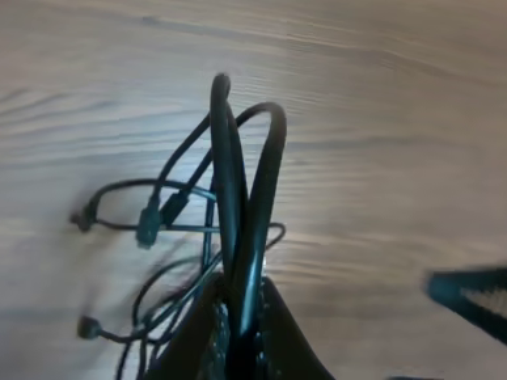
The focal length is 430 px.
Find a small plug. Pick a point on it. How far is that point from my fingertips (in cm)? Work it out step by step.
Where the fingertips would meet: at (242, 295), depth: about 9.5 cm
Small plug: at (150, 215), depth: about 40.3 cm
Ahead = object depth - fingertip depth = 40.3 - 9.5 = 30.8 cm
Right of the fingertips: about -9.0 cm
Down from the fingertips: about 3.3 cm
Total distance = sqrt(ahead^2 + right^2 + down^2) = sqrt(30.8^2 + (-9.0)^2 + 3.3^2) = 32.3 cm
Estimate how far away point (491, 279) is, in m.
0.268
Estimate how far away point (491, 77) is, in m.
0.572
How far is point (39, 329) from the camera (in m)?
0.358
